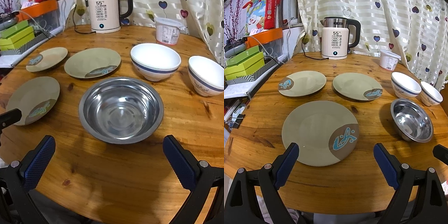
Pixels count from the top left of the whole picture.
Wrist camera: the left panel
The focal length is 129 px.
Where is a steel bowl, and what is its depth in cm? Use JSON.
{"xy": [121, 109], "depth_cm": 23.1}
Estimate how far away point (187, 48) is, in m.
0.411
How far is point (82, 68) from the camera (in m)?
0.326
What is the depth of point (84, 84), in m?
0.292
